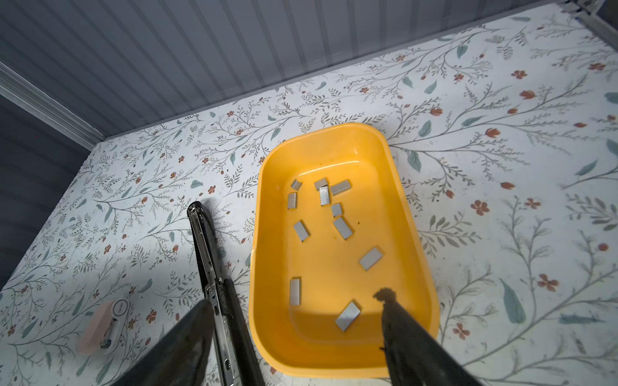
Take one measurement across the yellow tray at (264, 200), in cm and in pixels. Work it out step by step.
Actual span ≈ 16.6 cm
Edges: (249, 283), (418, 234)
Span in pixels = √((418 - 249)² + (283 - 234)²) = 176 px
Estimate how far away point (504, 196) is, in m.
0.241
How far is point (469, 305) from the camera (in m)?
0.206
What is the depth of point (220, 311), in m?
0.257
